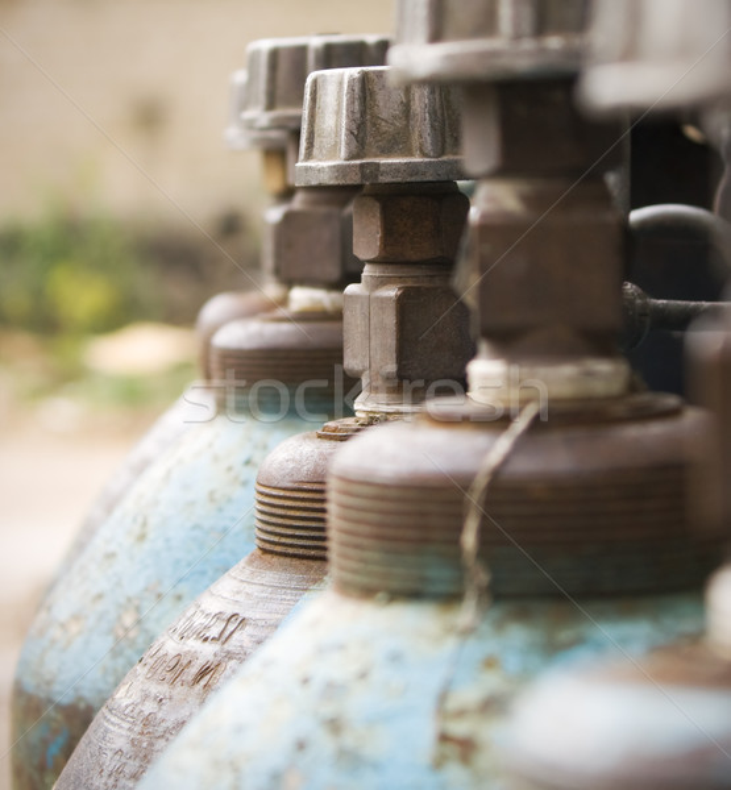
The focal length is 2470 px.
**Question:** Is it the hexagonal nut at (x=534, y=131) or the rusty gas cylinder at (x=300, y=460) that's farther from the camera?
**Answer:** the rusty gas cylinder

**Question:** Roughly how long would you say the hexagonal nut at (x=534, y=131) is (cm)?
**Answer:** 3.2 cm

